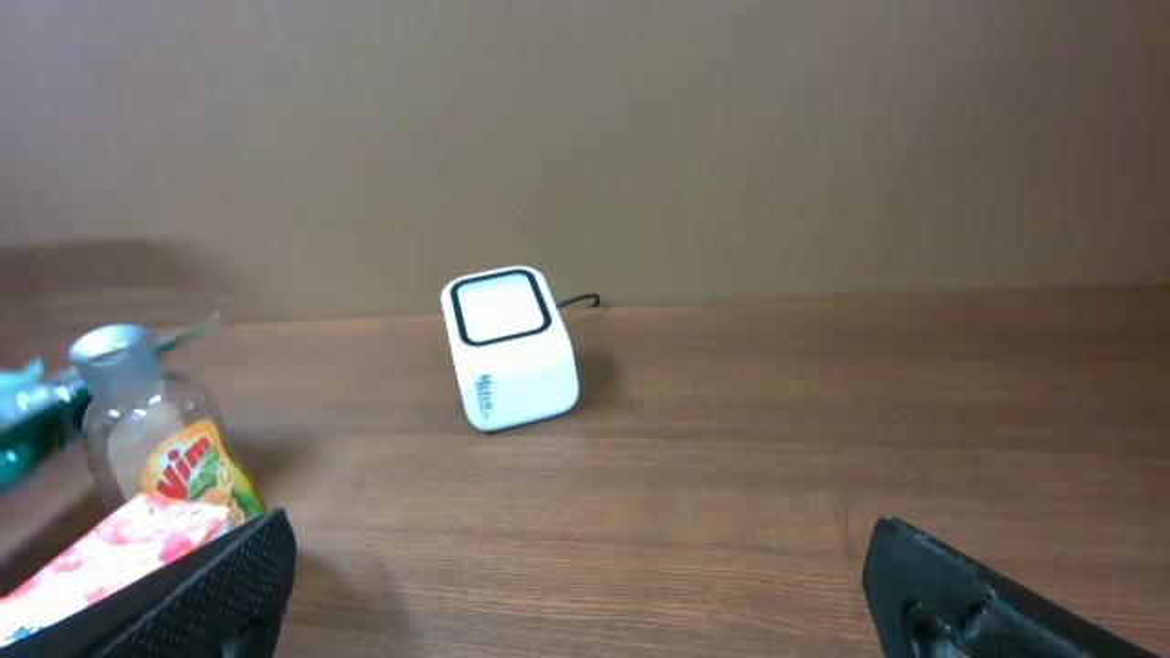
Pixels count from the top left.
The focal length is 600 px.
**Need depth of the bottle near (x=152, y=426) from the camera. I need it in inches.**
11.2 in

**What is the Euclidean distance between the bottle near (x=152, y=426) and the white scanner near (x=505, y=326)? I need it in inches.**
9.3 in

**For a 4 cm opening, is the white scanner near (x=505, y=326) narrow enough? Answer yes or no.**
no

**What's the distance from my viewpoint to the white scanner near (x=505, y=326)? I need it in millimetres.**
462 mm

